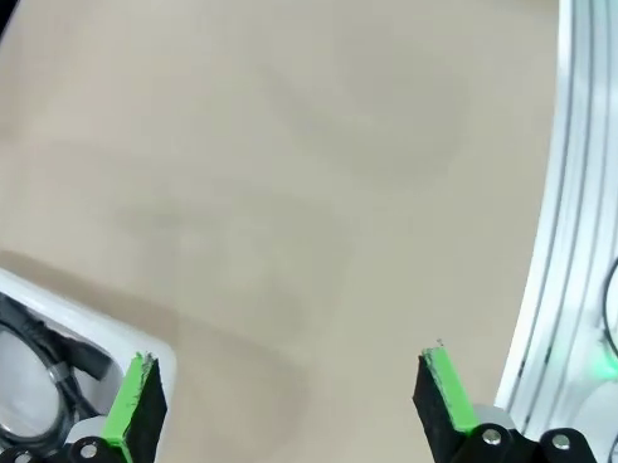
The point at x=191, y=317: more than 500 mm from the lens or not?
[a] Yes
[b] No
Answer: b
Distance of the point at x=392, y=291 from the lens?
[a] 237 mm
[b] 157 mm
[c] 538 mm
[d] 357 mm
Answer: d
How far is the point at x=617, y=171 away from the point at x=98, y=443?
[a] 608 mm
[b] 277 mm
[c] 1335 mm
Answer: a
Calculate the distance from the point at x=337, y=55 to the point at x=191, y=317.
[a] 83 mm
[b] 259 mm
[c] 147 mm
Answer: b
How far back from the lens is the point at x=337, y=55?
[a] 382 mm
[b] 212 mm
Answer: a
